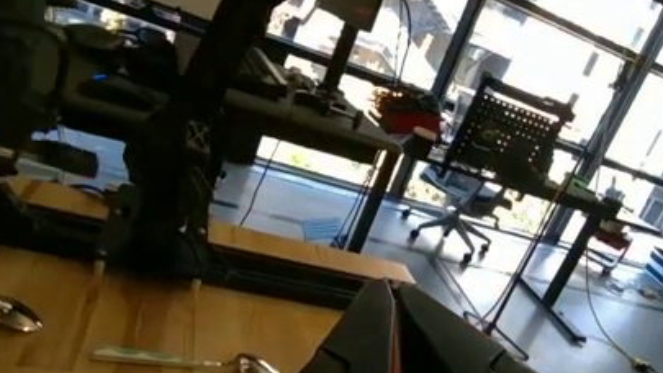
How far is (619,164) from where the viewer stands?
429.6 centimetres

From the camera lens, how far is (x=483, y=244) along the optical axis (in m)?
3.735

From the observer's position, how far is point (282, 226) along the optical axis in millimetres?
2910

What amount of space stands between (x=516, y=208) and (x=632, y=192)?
1410 mm

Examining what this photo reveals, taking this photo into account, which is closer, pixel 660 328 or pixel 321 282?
pixel 321 282

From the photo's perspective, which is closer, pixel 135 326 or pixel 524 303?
pixel 135 326

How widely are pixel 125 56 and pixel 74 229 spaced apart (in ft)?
1.991

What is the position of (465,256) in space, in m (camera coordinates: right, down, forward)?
(0.932, 0.484, 3.622)

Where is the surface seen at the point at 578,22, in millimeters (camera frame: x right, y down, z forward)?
(1796, -1192, 3823)

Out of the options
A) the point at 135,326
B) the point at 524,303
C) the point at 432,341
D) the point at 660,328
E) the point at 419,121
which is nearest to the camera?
the point at 432,341

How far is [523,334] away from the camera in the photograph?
2792mm

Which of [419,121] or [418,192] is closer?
[419,121]

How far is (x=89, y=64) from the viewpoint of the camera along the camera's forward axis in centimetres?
107.3

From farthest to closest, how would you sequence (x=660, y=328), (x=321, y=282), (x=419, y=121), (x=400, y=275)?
1. (x=660, y=328)
2. (x=419, y=121)
3. (x=400, y=275)
4. (x=321, y=282)

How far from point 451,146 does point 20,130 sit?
213.3 cm

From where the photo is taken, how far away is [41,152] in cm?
40.2

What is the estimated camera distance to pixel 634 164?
431.8 centimetres

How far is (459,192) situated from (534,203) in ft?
2.052

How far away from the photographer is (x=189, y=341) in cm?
53.5

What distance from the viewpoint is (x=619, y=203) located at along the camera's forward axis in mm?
2739

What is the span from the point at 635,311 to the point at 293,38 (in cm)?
304.5

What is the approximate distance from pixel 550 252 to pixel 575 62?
1.424 meters

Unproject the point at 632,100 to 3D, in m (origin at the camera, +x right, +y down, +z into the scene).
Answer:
(2.344, -0.667, 4.046)
